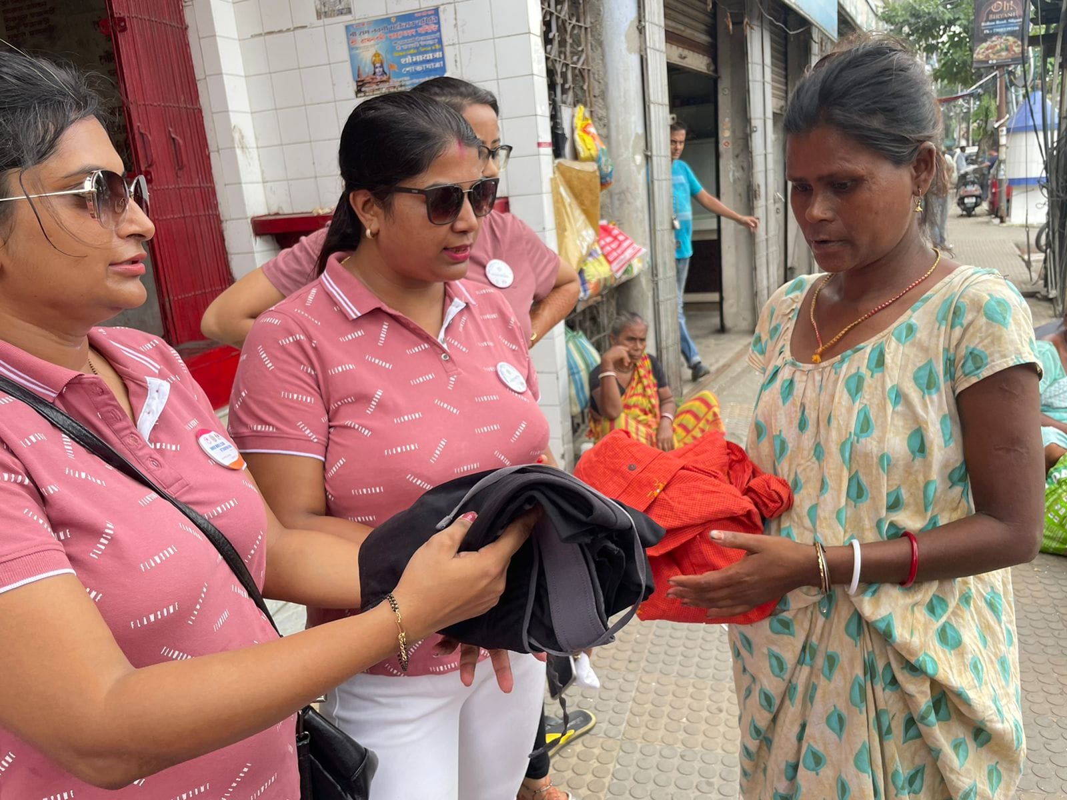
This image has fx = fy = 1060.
> the orange folded garment seen at (687,507), width
[meters] Leave out the unit.
0.29
> Which object lies further away from the lens, the gold bracelet seen at (401,632) or the eyeglasses seen at (453,200)?
eyeglasses
> what length is the black folded clothing seen at (541,570)
[meters] Leave out the unit.
0.30
> How long is the eyeglasses seen at (453,200), as best you can tell, in meters? Leave out the unit.
0.14
